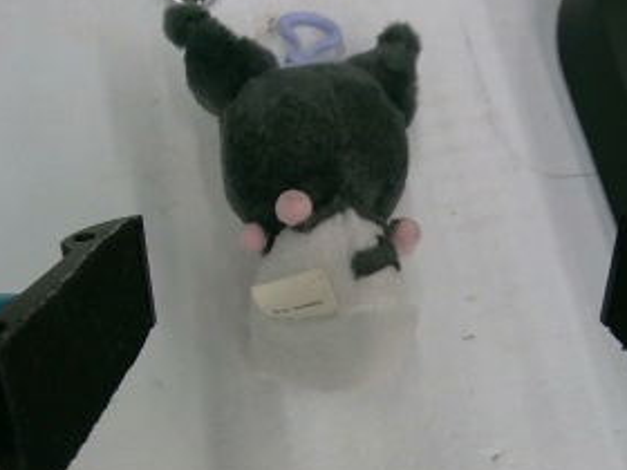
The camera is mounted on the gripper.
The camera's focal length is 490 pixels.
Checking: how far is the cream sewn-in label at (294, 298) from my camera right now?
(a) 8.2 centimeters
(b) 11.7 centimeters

b

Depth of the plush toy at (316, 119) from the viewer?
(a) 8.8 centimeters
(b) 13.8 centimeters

b

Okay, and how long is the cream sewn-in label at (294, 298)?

1.8 centimeters

